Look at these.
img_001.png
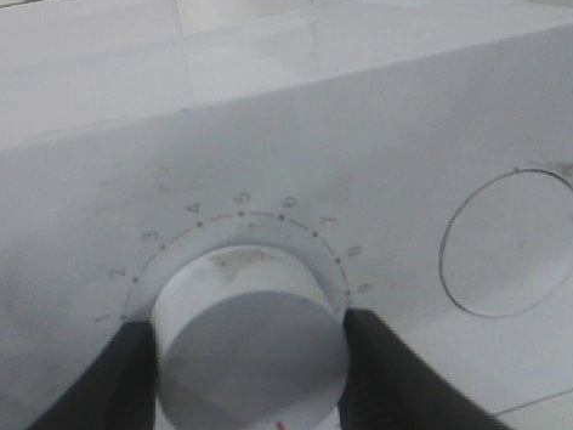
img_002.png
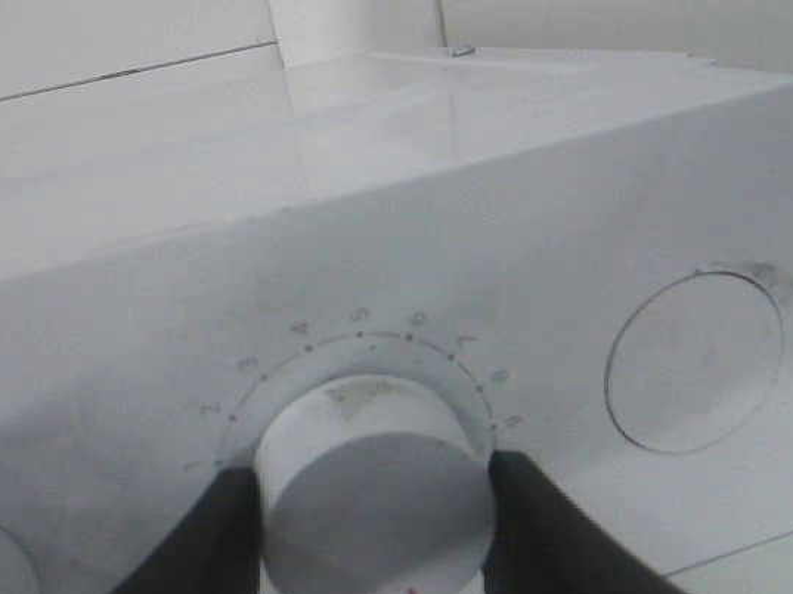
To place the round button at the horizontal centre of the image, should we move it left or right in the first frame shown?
Left
